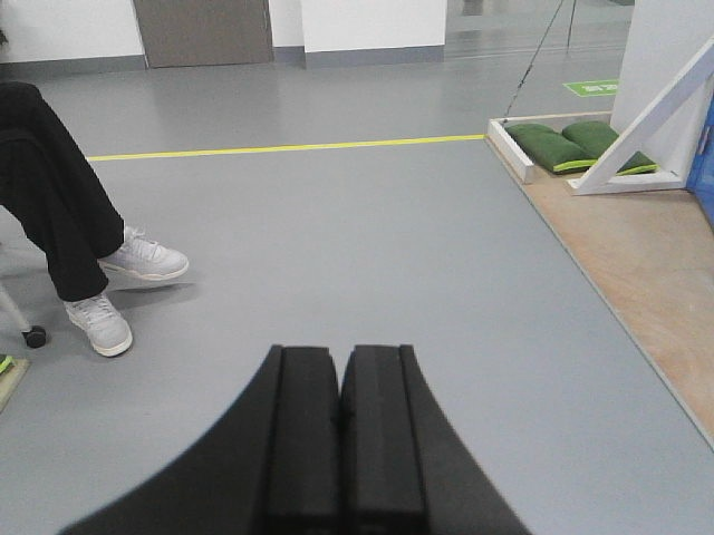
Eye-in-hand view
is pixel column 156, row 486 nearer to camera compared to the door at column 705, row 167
yes
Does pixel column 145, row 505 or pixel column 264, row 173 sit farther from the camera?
pixel column 264, row 173
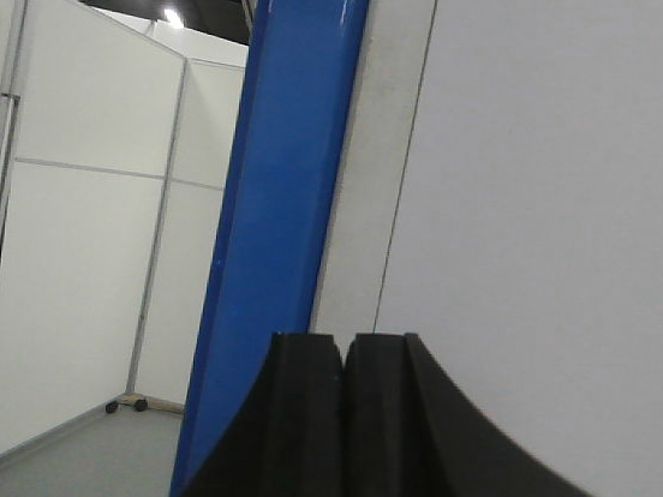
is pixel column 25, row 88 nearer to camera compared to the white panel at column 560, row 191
no
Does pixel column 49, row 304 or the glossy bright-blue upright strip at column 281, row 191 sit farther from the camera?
pixel column 49, row 304
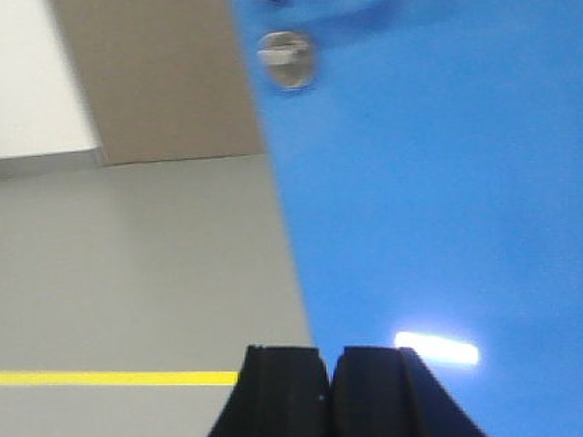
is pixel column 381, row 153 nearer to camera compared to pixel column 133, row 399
yes
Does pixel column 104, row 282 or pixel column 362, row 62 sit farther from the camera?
pixel column 104, row 282
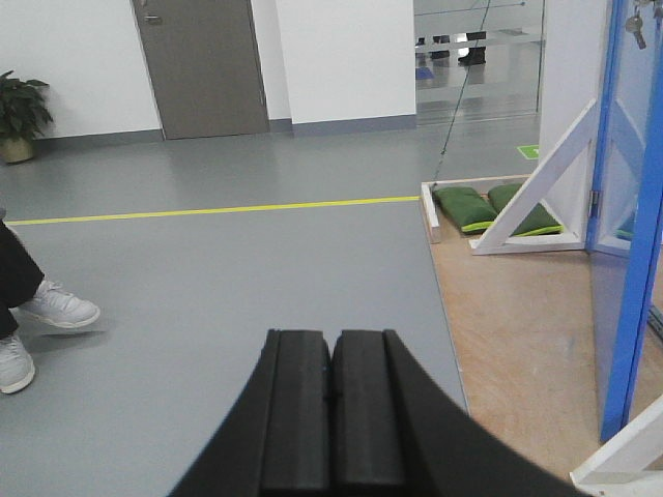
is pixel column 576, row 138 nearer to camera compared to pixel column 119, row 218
yes
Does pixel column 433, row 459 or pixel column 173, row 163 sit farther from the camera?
pixel column 173, row 163
